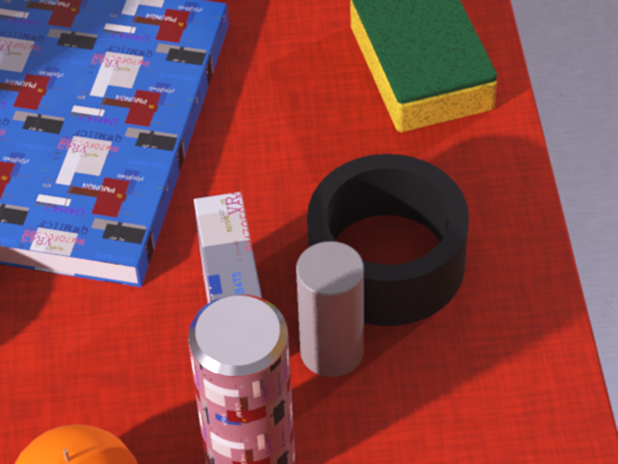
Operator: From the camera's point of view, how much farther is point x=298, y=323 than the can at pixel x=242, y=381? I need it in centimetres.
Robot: 17.4 centimetres
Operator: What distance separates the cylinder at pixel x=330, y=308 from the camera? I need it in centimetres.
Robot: 100.8 centimetres
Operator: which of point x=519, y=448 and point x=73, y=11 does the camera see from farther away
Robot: point x=73, y=11
